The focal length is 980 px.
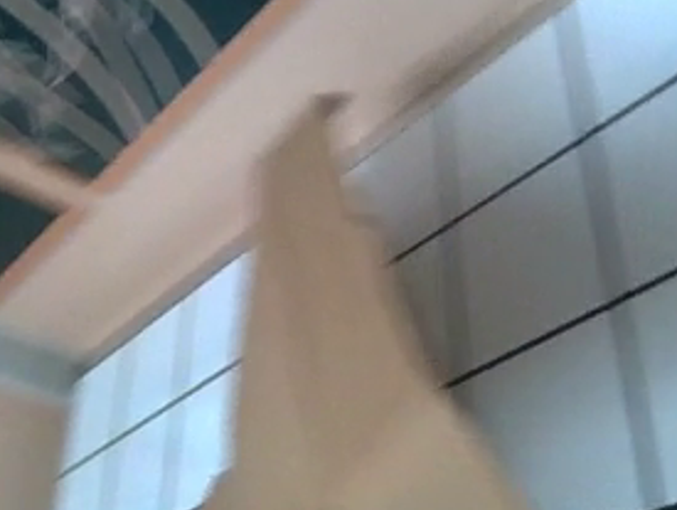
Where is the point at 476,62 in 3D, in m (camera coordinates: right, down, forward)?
(0.086, -0.120, 0.607)

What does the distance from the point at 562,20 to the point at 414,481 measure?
0.375 metres

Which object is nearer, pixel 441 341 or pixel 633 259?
pixel 633 259

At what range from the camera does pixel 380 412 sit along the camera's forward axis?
0.269 meters

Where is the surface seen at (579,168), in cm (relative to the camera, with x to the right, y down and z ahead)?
(12.3, -4.4, 49.8)

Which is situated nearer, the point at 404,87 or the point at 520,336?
the point at 520,336

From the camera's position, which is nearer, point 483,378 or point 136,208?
point 483,378

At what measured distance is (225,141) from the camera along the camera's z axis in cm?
71.2

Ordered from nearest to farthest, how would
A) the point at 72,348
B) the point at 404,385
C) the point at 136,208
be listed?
the point at 404,385 < the point at 136,208 < the point at 72,348

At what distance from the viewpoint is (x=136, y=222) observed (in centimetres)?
79.5

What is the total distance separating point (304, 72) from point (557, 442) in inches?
12.62

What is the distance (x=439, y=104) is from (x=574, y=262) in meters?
0.183

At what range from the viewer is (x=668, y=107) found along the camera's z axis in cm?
46.5

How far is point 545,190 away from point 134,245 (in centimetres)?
41.8

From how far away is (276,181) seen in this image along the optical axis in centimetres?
45.5

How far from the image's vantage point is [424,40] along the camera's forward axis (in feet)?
2.046

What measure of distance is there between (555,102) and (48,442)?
0.644 metres

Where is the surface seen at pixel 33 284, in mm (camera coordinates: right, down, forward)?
(-277, 27, 877)

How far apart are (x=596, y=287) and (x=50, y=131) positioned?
17.03 inches

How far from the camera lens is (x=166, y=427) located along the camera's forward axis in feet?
2.475

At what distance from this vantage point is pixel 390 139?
2.150ft

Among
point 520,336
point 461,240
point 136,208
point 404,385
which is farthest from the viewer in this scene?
point 136,208

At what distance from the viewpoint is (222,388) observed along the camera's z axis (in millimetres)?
706
